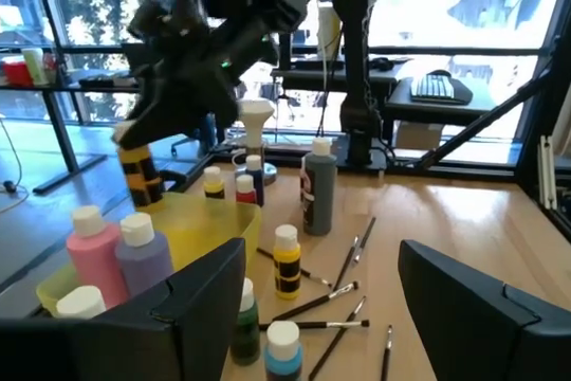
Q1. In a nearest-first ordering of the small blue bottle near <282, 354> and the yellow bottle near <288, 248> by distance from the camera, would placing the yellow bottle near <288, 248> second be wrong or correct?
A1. Correct.

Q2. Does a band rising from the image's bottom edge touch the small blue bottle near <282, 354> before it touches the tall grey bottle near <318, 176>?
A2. Yes.

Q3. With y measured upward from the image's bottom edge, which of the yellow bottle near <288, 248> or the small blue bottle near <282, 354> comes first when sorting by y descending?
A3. The yellow bottle.

